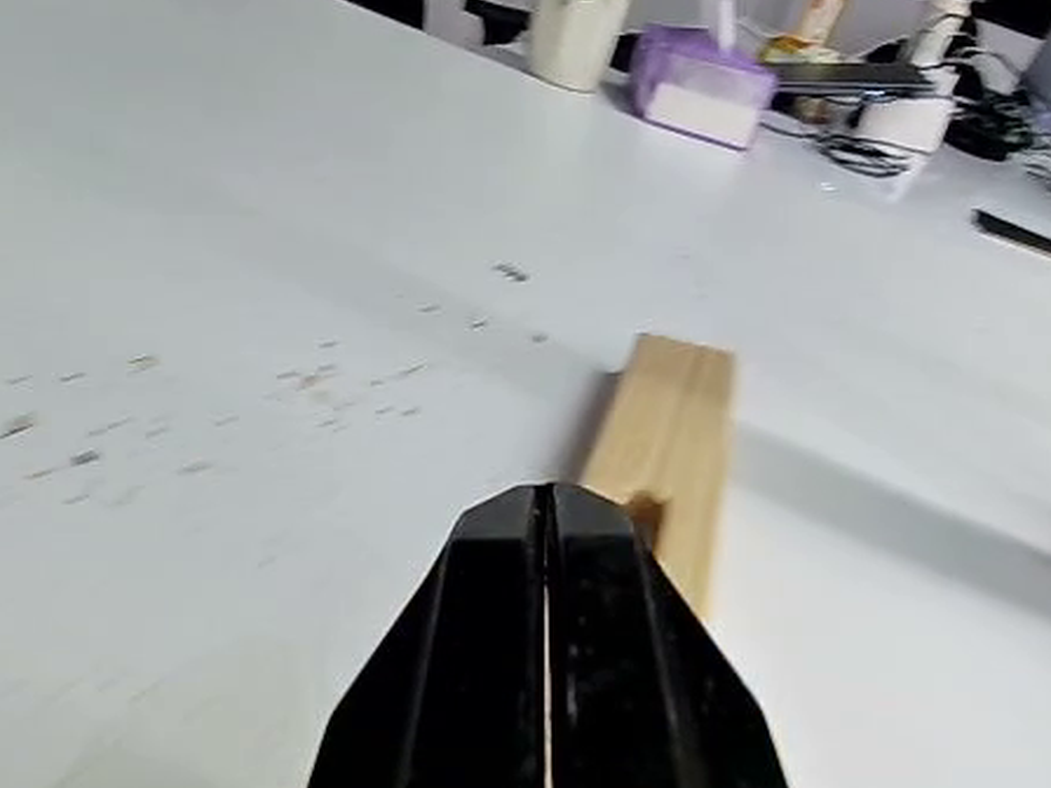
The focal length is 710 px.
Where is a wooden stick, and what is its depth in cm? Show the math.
Pixel: (660, 456)
Opposite edges: (587, 464), (724, 483)
Apparent size = sqrt((724 - 587)**2 + (483 - 464)**2) = 138 px
Actual size ~ 3.5 cm
Depth = focal length * actual size / apparent size = 710 * 3.5 / 138 = 18.0 cm
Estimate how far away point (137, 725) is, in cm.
11.5
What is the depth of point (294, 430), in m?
0.18
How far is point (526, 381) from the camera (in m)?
0.22
